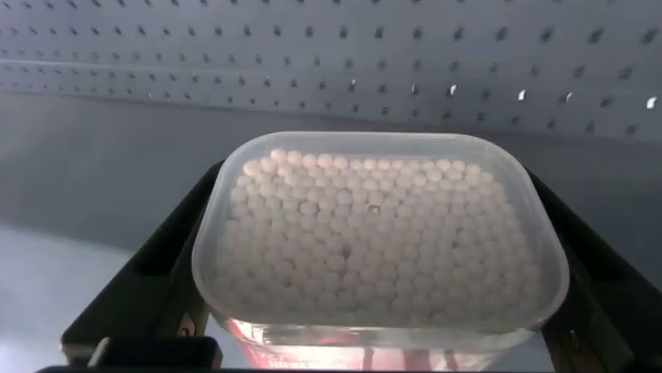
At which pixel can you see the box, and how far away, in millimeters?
(383, 238), 88 millimeters

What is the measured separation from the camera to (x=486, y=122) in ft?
0.95

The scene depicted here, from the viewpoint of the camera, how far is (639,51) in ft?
0.70

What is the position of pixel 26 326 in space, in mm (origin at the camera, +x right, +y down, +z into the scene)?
(-226, 104, 276)

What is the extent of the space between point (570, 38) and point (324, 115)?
19.3 cm

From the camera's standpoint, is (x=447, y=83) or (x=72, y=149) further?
(x=72, y=149)

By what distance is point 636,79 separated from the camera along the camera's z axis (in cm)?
22.7

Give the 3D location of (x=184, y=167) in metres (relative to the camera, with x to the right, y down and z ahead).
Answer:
(-0.137, -0.018, 0.342)

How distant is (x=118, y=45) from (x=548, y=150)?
0.39 m

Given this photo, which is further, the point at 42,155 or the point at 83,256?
the point at 42,155

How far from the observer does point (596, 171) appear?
10.25 inches

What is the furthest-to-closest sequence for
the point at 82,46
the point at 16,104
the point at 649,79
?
the point at 16,104
the point at 82,46
the point at 649,79

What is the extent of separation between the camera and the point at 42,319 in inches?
10.90

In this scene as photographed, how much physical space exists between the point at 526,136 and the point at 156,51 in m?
0.33

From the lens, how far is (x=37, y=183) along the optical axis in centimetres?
36.9

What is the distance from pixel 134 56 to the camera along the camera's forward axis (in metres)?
0.35

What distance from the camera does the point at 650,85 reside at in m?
0.23

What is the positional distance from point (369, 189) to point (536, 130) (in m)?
0.24
